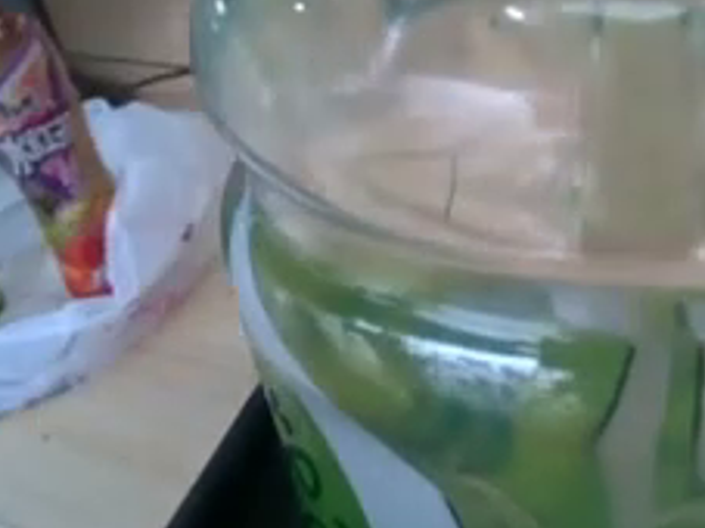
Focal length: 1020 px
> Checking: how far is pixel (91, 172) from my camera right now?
64.6 centimetres
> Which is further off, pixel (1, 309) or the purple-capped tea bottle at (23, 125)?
pixel (1, 309)
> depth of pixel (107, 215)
65.1 centimetres
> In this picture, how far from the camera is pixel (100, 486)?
50.2 centimetres
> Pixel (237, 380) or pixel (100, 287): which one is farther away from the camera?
pixel (100, 287)
